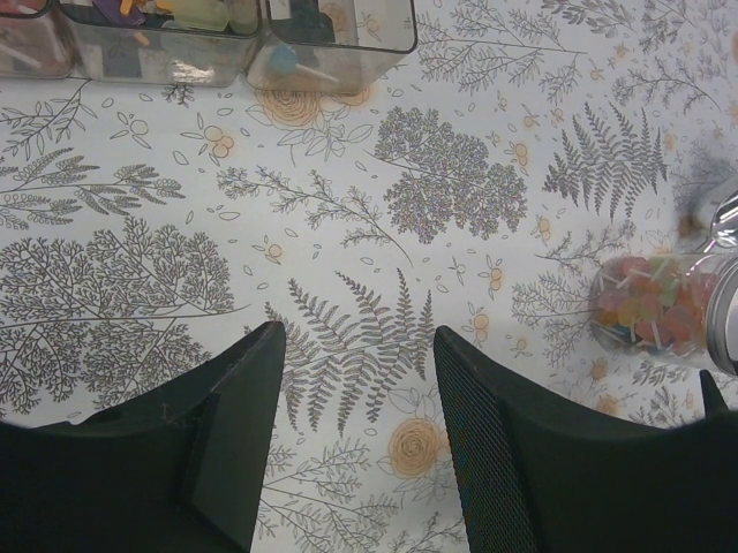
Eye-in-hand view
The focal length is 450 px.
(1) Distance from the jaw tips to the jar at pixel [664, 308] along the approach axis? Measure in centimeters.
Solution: ~11.8 centimetres
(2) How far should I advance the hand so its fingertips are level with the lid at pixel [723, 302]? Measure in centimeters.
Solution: ~10.2 centimetres
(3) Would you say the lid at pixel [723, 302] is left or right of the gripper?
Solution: right
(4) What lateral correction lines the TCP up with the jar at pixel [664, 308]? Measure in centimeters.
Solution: 22.9 centimetres to the right
